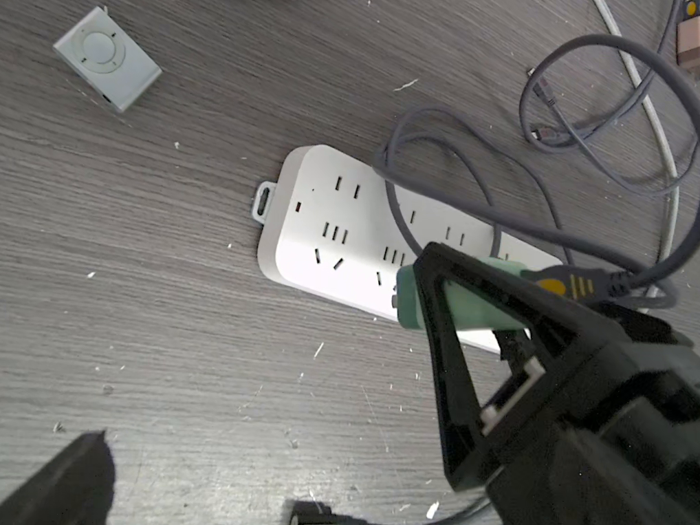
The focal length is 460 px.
Distance, please: fingertips to the white power strip. In cm, please. -> 15.8 cm
